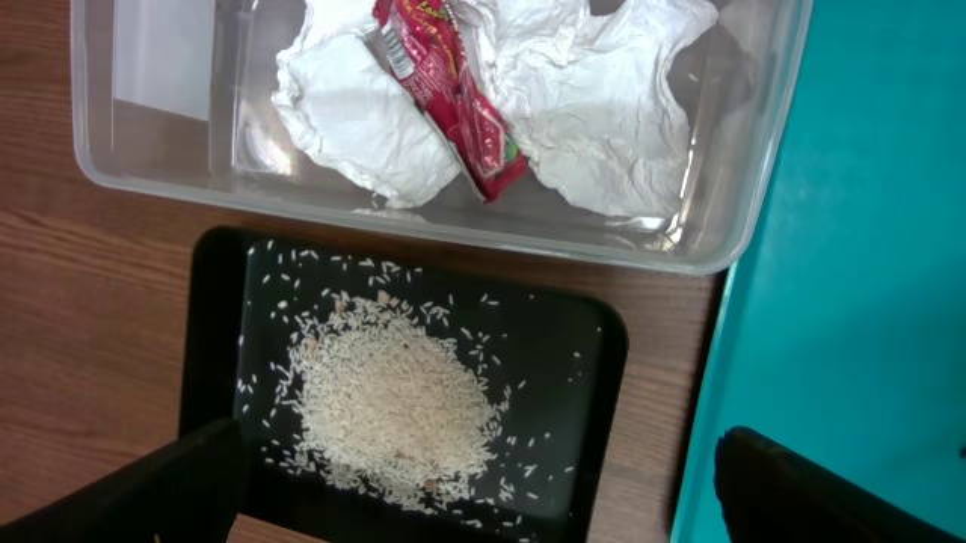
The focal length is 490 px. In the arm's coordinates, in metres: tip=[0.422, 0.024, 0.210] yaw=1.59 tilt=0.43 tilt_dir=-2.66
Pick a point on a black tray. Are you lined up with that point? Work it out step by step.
Black tray: pixel (554, 325)
Spot straight below the gripper: (551, 302)
Error right in the picture: about 0.002 m
Error up in the picture: about -0.014 m
Picture right, in the arm's axes = (cos(yaw), sin(yaw)) = (cos(1.59), sin(1.59)) = (-0.019, 1.000)
Picture up, in the arm's axes = (-sin(yaw), cos(yaw)) = (-1.000, -0.019)
Move = error right * picture right + error up * picture up = 0.002 * (-0.019, 1.000) + (-0.014) * (-1.000, -0.019) = (0.014, 0.002) m
Goal = tip + move = (0.422, 0.024) + (0.014, 0.002) = (0.436, 0.026) m
Length of the move = sqrt(0.014^2 + 0.002^2) = 0.014 m
Lined up (within 0.02 m)? 0.014 < 0.02, so yes
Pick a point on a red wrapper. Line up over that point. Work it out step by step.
Red wrapper: pixel (420, 35)
Spot straight below the gripper: (551, 302)
Error right in the picture: about -0.071 m
Error up in the picture: about 0.150 m
Picture right, in the arm's axes = (cos(yaw), sin(yaw)) = (cos(1.59), sin(1.59)) = (-0.019, 1.000)
Picture up, in the arm's axes = (-sin(yaw), cos(yaw)) = (-1.000, -0.019)
Move = error right * picture right + error up * picture up = -0.071 * (-0.019, 1.000) + 0.150 * (-1.000, -0.019) = (-0.149, -0.074) m
Goal = tip + move = (0.422, 0.024) + (-0.149, -0.074) = (0.273, -0.050) m
Length of the move = sqrt((-0.149)^2 + (-0.074)^2) = 0.166 m
Already lined up (within 0.02 m)? 0.166 >= 0.02, so no
